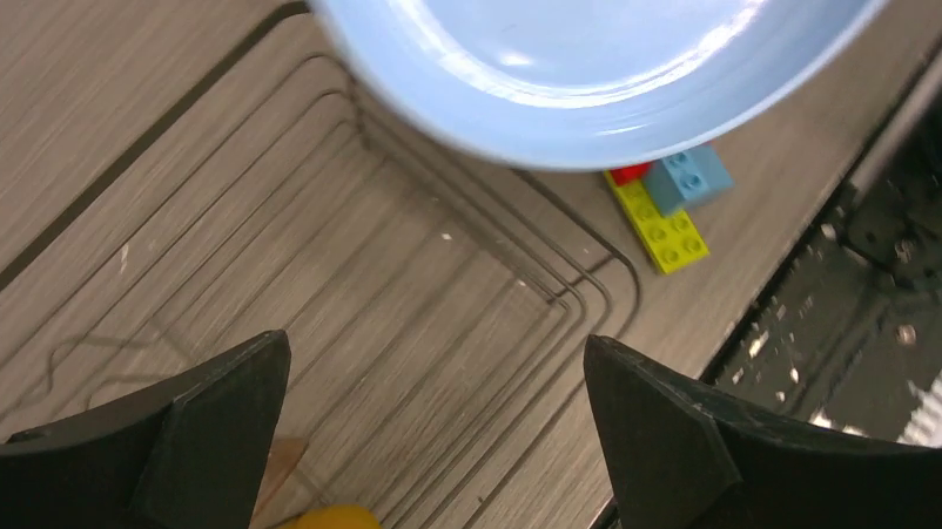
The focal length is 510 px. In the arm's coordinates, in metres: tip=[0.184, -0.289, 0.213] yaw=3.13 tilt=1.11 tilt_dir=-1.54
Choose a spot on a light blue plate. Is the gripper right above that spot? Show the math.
Light blue plate: at (570, 85)
Spot straight below the gripper: (461, 378)
Error right in the image ≈ 0.048 m
Error up in the image ≈ 0.097 m
Image right, in the arm's axes = (cos(yaw), sin(yaw)) = (cos(3.13), sin(3.13)) = (-1.000, 0.012)
Image up, in the arm's axes = (-sin(yaw), cos(yaw)) = (-0.012, -1.000)
Move = error right * image right + error up * image up = 0.048 * (-1.000, 0.012) + 0.097 * (-0.012, -1.000) = (-0.049, -0.096) m
Target = tip + move = (0.184, -0.289) + (-0.049, -0.096) = (0.135, -0.385) m
Distance to move = sqrt((-0.049)^2 + (-0.096)^2) = 0.108 m
Lined up (within 0.02 m)? 0.108 >= 0.02, so no
